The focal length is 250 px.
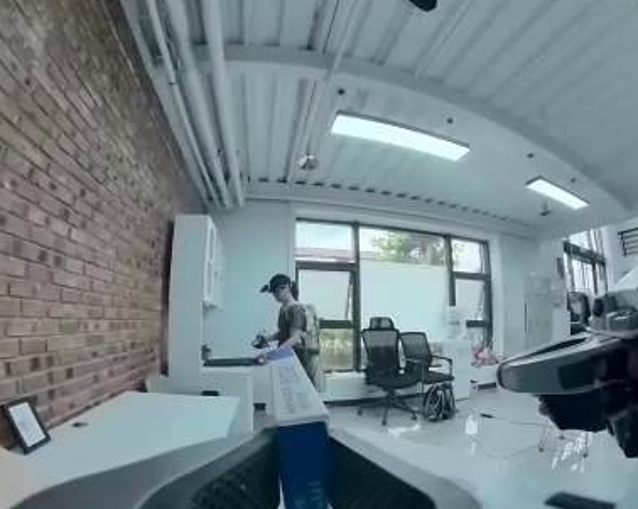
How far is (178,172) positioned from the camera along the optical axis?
6.224 ft

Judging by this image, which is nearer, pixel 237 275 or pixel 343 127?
pixel 343 127

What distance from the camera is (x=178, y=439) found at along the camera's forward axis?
1.929 ft

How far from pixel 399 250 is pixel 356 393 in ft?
7.141

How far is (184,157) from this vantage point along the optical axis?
2.047 m

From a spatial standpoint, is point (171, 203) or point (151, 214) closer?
point (151, 214)

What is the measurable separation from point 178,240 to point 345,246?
236.9 cm

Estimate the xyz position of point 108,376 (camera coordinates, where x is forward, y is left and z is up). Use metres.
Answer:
(0.851, 0.971, -0.524)

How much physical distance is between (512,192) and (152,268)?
4.331 metres

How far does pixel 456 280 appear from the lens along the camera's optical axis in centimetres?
403.1

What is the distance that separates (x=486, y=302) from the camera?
4.103 metres

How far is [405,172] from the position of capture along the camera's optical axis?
119.73 inches

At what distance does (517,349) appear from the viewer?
350.5 cm

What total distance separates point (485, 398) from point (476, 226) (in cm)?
272.0

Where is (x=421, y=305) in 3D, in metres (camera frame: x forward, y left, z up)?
(3.680, -1.560, -0.742)

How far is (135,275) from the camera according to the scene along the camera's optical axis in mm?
1226

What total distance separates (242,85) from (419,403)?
3.843 m

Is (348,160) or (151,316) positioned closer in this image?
(151,316)

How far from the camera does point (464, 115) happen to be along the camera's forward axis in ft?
6.000

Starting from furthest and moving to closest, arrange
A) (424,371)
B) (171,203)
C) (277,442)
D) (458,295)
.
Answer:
(458,295) > (424,371) > (171,203) > (277,442)

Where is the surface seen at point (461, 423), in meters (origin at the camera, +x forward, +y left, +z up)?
(2.136, -1.573, -1.726)

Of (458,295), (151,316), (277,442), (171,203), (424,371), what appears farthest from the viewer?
(458,295)

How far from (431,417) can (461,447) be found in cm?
61.0
